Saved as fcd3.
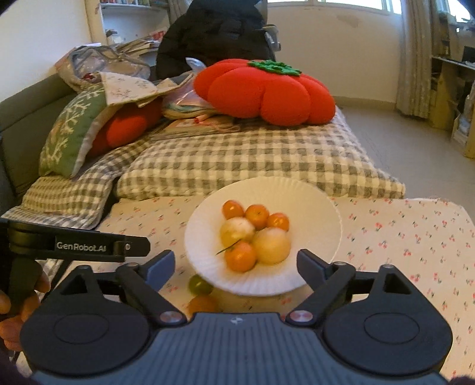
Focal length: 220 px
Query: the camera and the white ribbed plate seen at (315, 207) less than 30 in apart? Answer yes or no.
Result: yes
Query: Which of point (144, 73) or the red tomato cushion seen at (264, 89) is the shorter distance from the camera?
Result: the red tomato cushion seen at (264, 89)
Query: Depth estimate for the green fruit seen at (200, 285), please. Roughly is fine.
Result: roughly 10 in
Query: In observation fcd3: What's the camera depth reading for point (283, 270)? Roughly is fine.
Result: roughly 10 in
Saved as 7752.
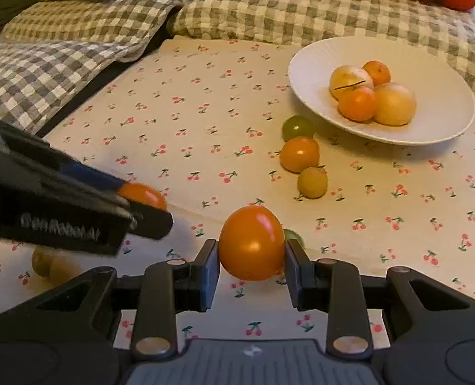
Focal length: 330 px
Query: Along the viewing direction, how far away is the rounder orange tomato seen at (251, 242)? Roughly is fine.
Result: roughly 5 in
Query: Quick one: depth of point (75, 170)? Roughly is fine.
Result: roughly 7 in
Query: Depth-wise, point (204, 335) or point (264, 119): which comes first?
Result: point (204, 335)
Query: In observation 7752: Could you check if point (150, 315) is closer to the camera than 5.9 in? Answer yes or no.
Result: yes
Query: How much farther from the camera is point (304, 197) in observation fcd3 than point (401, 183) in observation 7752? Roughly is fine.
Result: 2 in
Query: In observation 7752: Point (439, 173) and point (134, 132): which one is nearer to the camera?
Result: point (439, 173)
